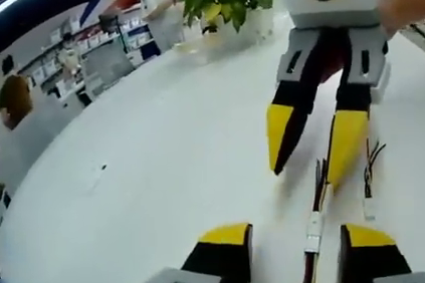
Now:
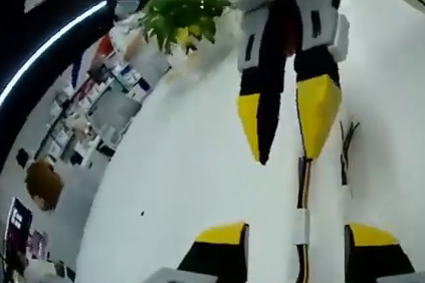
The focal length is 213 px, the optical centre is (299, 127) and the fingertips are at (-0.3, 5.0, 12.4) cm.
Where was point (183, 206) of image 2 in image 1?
[157, 176]
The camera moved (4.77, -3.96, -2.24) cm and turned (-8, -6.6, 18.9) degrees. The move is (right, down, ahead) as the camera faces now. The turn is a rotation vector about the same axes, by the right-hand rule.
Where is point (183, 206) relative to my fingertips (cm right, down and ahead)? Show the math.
In image 1: (157, 176)
Lens distortion: too large to triangulate
Depth by eye ~ 26.3 cm
Right of the camera ~ -17.0 cm
Down from the camera ~ 11.6 cm
Offset = (right, down, depth) - fingertips = (-17.0, 11.6, 26.3) - (-0.3, 5.0, 12.4) = (-16.7, 6.6, 13.9) cm
Between the fingers? no
